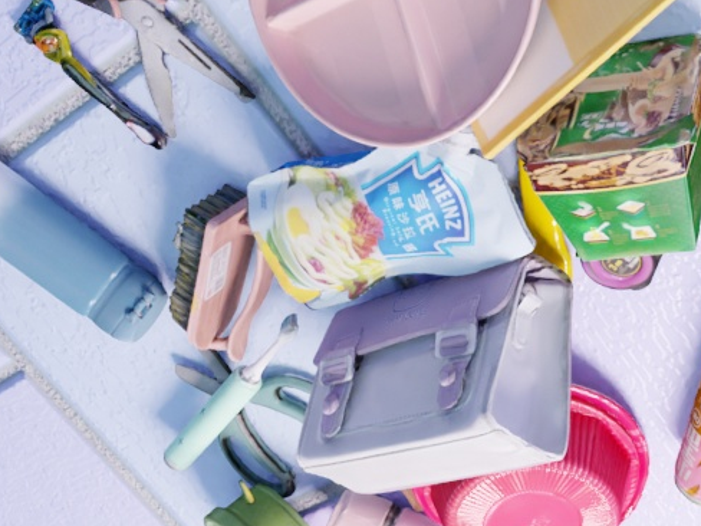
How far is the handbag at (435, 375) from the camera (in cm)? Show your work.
Edges: (314, 376), (571, 375)
True span across the view: about 18.5 cm
Apparent span = sqrt((571 - 314)^2 + (376 - 375)^2) = 257 px
Focal length: about 1320 px
Distance = focal length * true span / apparent span = 1320 * 18.5 / 257 = 95.0 cm
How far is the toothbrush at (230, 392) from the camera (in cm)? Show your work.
Edges: (298, 325), (168, 467)
True span across the view: about 16.1 cm
Apparent span = sqrt((298 - 168)^2 + (467 - 325)^2) = 193 px
Distance = focal length * true span / apparent span = 1320 * 16.1 / 193 = 110.1 cm
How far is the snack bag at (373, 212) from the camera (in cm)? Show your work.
Edges: (256, 245), (510, 185)
True span across the view: about 17.9 cm
Apparent span = sqrt((510 - 256)^2 + (245 - 185)^2) = 261 px
Distance = focal length * true span / apparent span = 1320 * 17.9 / 261 = 90.5 cm
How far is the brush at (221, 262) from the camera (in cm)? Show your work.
Edges: (246, 194), (190, 342)
True span across the view: about 12.4 cm
Apparent span = sqrt((246 - 190)^2 + (342 - 194)^2) = 158 px
Distance = focal length * true span / apparent span = 1320 * 12.4 / 158 = 103.6 cm
